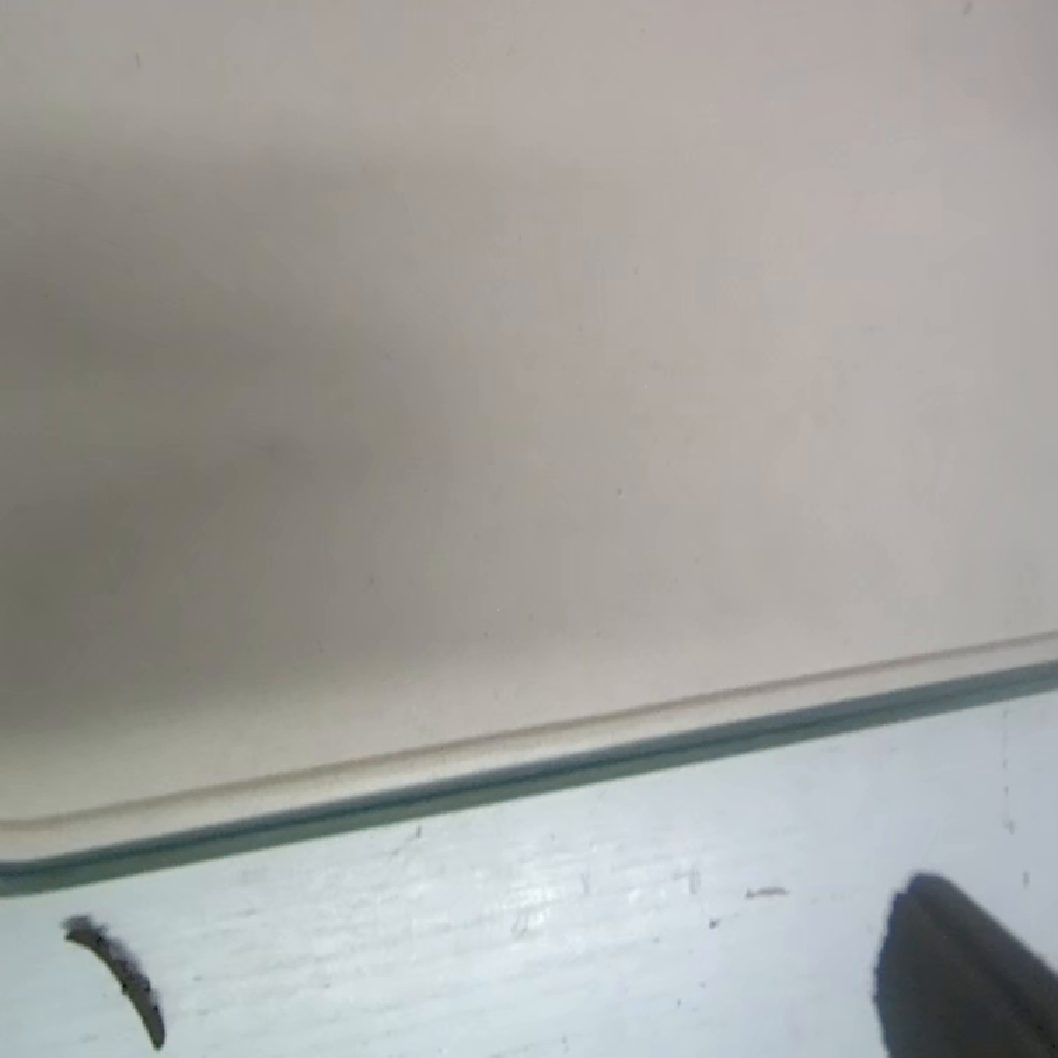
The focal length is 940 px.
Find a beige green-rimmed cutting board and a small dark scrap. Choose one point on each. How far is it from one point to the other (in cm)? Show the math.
Beige green-rimmed cutting board: pixel (517, 224), depth ≈ 18.9 cm
Small dark scrap: pixel (88, 938), depth ≈ 16.3 cm
Difference across the image ≈ 14.2 cm
Depth difference = 18.9 - 16.3 = 2.6 cm
Total distance = √(difference across the image² + depth difference²) = √(14.2² + 2.6²) = 14.4 cm
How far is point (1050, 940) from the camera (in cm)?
21.5
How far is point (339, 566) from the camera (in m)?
0.18
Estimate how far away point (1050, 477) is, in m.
0.22
